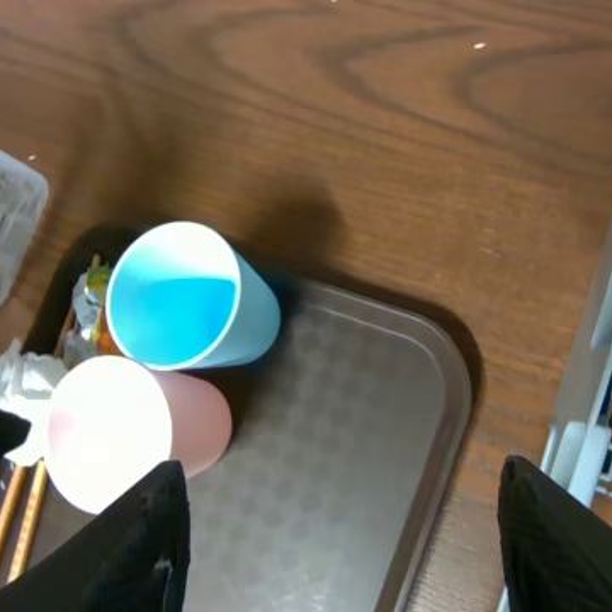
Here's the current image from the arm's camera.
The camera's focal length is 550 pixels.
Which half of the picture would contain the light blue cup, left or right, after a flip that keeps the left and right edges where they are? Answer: left
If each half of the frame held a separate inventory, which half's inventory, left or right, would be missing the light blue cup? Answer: right
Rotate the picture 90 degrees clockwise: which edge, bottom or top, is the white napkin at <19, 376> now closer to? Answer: top
